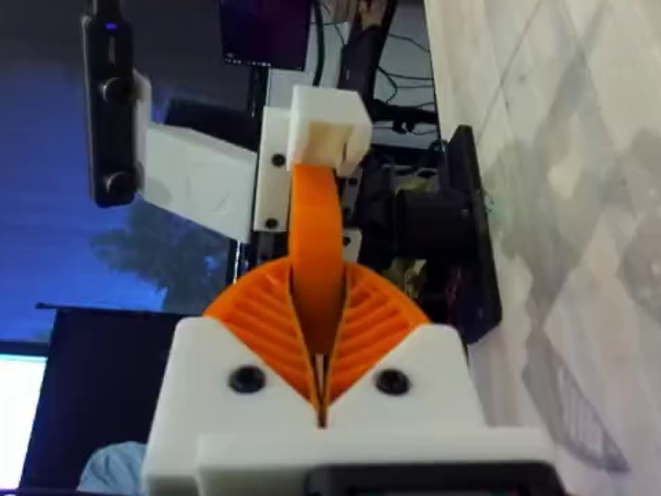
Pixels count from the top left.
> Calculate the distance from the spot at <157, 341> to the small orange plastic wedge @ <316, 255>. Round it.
1.6 m
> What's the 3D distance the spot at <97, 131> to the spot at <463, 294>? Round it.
0.3 m
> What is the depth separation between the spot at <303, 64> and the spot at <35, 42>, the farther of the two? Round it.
0.4 m
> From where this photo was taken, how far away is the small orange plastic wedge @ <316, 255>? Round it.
0.2 m
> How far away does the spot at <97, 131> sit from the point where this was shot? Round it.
0.3 m
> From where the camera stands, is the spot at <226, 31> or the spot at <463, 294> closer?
The spot at <463, 294>
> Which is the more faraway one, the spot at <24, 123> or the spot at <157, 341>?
The spot at <24, 123>
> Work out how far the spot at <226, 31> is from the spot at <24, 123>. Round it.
1.2 m
